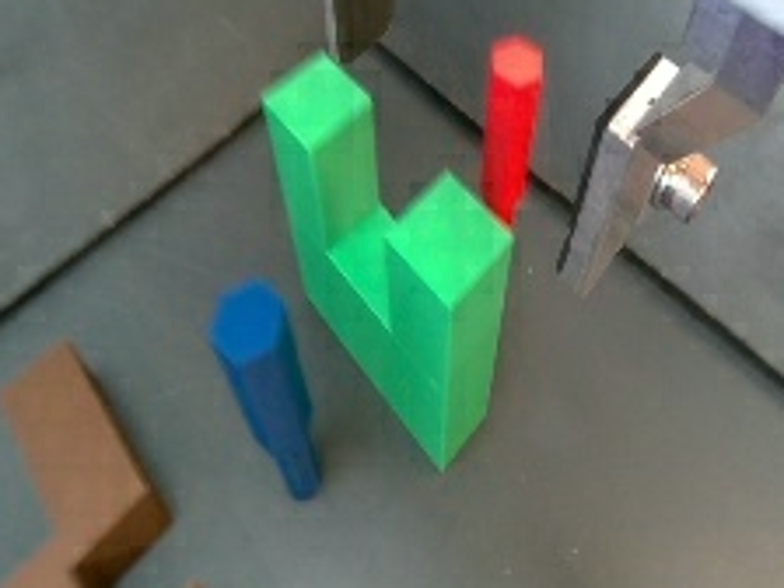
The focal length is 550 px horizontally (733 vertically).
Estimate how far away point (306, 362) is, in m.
0.27
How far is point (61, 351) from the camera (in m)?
0.23
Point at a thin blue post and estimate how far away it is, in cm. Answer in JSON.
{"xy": [253, 337], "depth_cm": 15.8}
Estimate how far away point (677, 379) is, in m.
0.26
